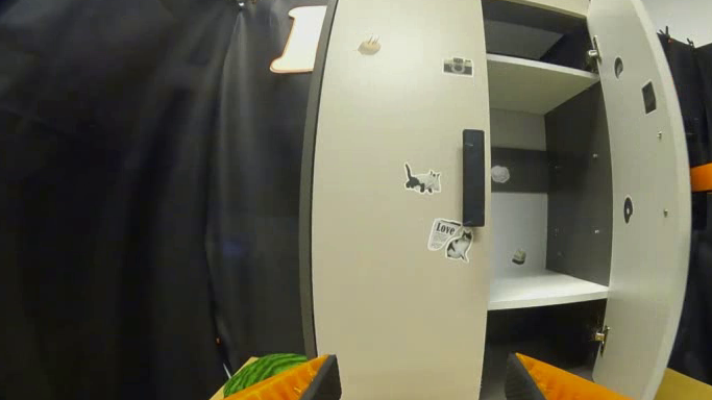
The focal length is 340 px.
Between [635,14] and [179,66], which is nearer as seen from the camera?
[635,14]

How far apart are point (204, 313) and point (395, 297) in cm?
65.6

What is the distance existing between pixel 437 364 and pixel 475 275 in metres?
0.167

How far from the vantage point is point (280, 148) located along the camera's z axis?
898 millimetres

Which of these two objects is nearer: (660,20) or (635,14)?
(635,14)

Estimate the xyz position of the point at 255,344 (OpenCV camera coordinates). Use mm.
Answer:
(-322, 479, 890)

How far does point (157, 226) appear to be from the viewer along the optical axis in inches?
26.91

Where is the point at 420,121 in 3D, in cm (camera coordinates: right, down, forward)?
(8.7, -12.7, 45.0)

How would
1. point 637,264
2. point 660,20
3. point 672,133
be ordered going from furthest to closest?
point 660,20, point 637,264, point 672,133

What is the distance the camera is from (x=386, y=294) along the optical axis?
1.448 feet

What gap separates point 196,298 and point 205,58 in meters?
0.744

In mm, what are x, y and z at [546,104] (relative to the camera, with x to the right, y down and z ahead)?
(428, -260, 650)

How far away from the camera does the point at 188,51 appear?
0.711 meters

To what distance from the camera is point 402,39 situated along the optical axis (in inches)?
18.20

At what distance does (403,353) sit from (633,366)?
0.348 m

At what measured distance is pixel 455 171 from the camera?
44.3cm

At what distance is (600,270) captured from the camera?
1.535 feet

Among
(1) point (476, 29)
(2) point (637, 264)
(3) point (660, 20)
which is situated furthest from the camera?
(3) point (660, 20)

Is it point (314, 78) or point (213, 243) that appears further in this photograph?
point (213, 243)

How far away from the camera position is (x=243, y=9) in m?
0.940

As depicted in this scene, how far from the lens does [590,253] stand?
1.680ft

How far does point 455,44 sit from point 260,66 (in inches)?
26.31

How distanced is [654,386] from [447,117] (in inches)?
20.76
